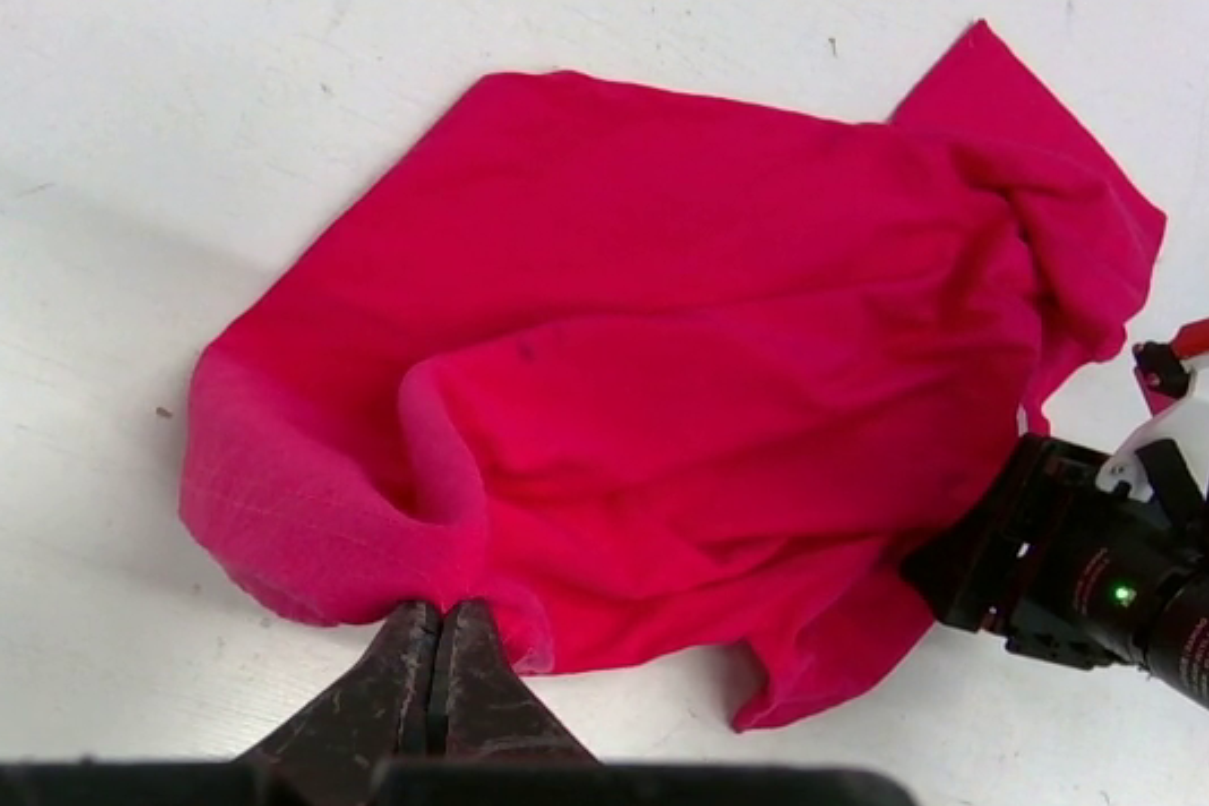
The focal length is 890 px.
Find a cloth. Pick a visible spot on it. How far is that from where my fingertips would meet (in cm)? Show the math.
Where the fingertips would meet: pixel (448, 618), depth: about 14.9 cm
Cloth: pixel (646, 363), depth: about 43.3 cm
Forward = object depth - fingertip depth = 43.3 - 14.9 = 28.4 cm
Right of the fingertips: about 8.6 cm
Down from the fingertips: about -9.2 cm
Total distance = sqrt(forward^2 + right^2 + down^2) = sqrt(28.4^2 + 8.6^2 + (-9.2)^2) = 31.1 cm
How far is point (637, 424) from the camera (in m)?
0.435
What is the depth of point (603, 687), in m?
0.461
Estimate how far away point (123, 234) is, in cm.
39.1
